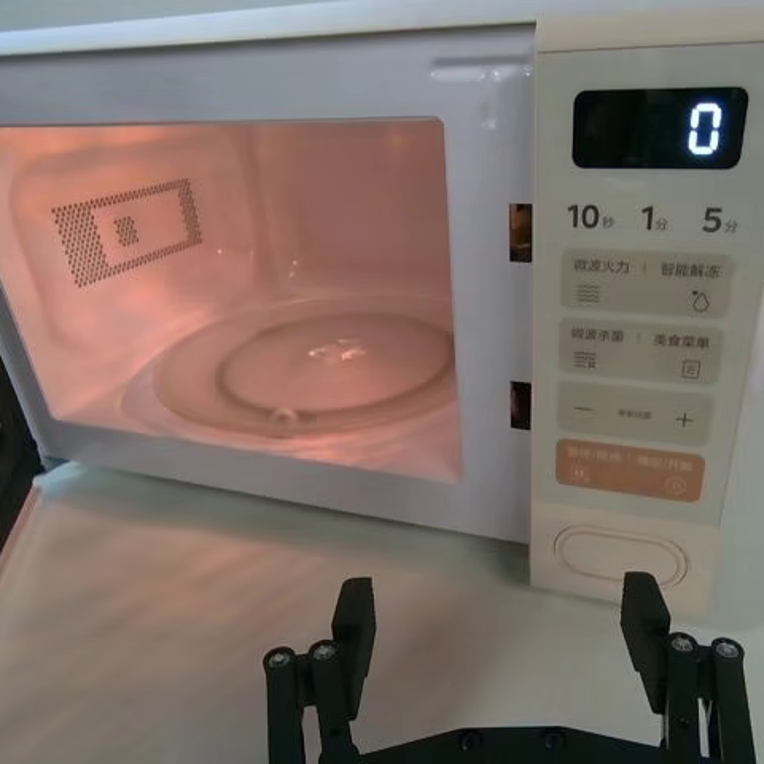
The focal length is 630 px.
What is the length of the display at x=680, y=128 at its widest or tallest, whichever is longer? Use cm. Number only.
5.2
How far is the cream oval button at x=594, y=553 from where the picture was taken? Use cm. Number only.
28.0
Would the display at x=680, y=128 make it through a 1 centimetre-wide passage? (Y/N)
N
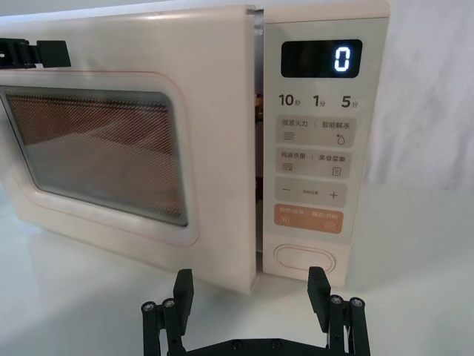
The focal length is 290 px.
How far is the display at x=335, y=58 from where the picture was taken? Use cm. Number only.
19.6
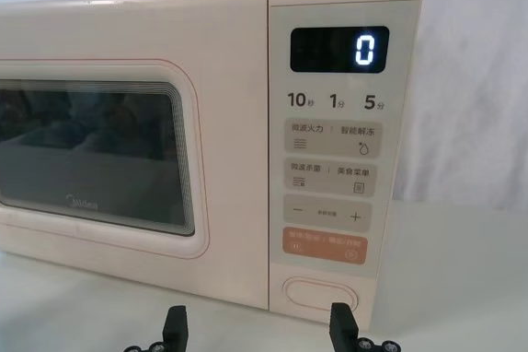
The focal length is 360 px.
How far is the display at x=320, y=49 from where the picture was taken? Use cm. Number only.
20.4
